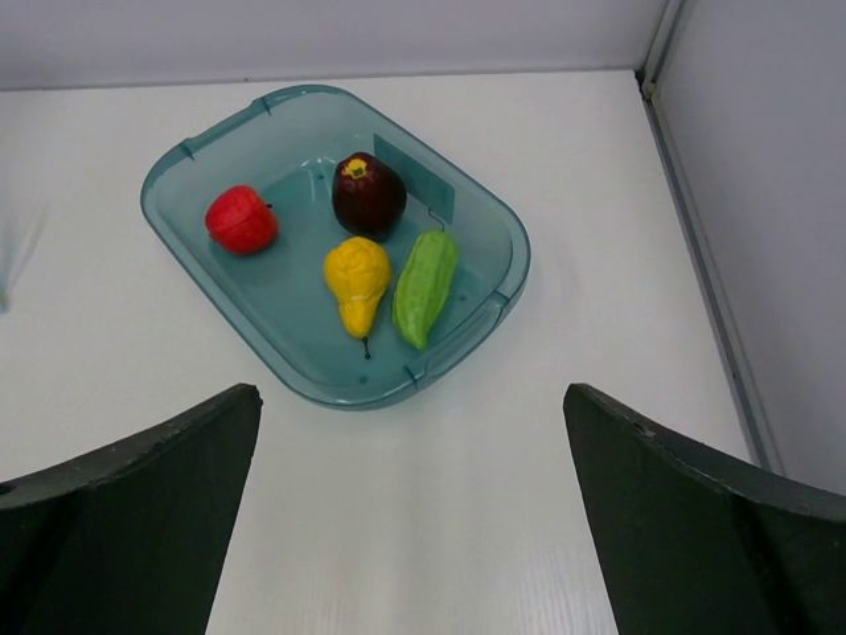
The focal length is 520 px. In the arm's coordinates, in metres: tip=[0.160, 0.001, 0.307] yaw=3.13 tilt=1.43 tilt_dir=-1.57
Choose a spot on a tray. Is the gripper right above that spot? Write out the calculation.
Tray: pixel (517, 250)
Where the gripper would land: (433, 549)
Gap right in the image ≈ 0.075 m
Gap up in the image ≈ 0.224 m
Image right, in the arm's axes = (cos(yaw), sin(yaw)) = (cos(3.13), sin(3.13)) = (-1.000, 0.012)
Image up, in the arm's axes = (-sin(yaw), cos(yaw)) = (-0.012, -1.000)
Move = gap right * image right + gap up * image up = 0.075 * (-1.000, 0.012) + 0.224 * (-0.012, -1.000) = (-0.078, -0.223) m
Target = tip + move = (0.160, 0.001) + (-0.078, -0.223) = (0.082, -0.222) m
Distance to move = sqrt((-0.078)^2 + (-0.223)^2) = 0.236 m
Lined up (within 0.02 m)? 0.236 >= 0.02, so no
